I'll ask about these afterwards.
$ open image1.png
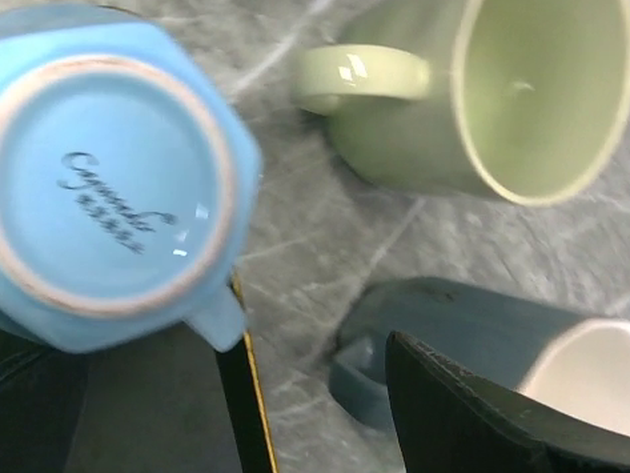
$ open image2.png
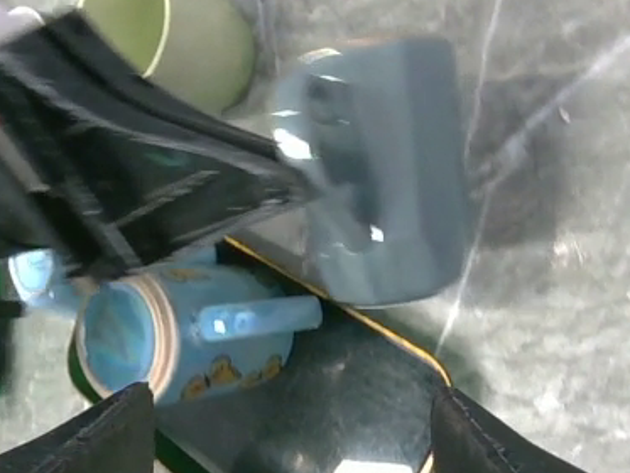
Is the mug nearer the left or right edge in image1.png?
right
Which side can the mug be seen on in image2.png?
left
